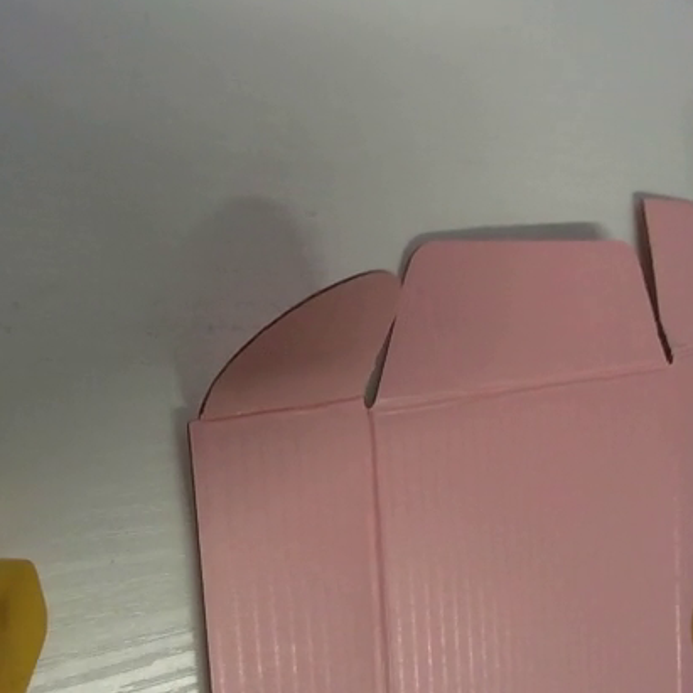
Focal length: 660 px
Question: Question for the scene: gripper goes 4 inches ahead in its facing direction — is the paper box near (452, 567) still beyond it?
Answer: no

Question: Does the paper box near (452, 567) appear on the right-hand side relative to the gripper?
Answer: yes

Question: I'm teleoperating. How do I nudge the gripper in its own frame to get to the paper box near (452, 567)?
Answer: right by 0.8 inches, down by 1.6 inches, forward by 1.9 inches

